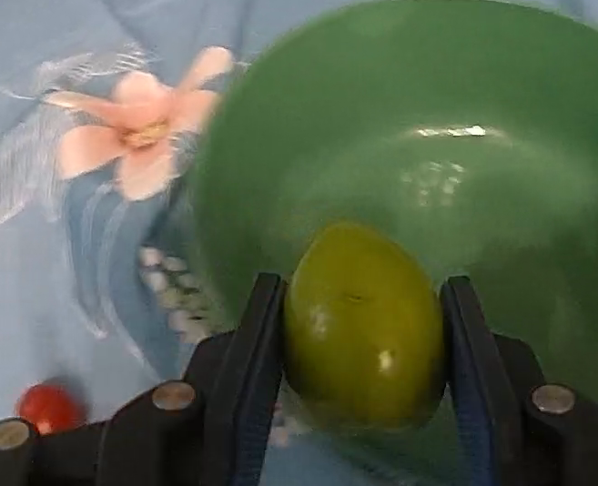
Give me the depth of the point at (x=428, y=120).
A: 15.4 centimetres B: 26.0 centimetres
B
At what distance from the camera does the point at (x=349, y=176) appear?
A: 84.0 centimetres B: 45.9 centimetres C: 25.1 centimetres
C
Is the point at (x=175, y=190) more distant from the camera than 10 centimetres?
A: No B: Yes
B
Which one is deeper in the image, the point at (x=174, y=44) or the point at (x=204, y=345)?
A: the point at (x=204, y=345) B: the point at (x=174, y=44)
B
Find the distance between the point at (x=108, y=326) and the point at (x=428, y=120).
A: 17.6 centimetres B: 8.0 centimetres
A
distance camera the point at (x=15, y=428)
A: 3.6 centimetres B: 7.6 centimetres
B
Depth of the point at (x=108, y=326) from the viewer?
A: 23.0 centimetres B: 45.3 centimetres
A
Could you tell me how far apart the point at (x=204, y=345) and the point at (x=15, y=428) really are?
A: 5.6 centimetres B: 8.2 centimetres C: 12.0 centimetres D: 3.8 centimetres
D
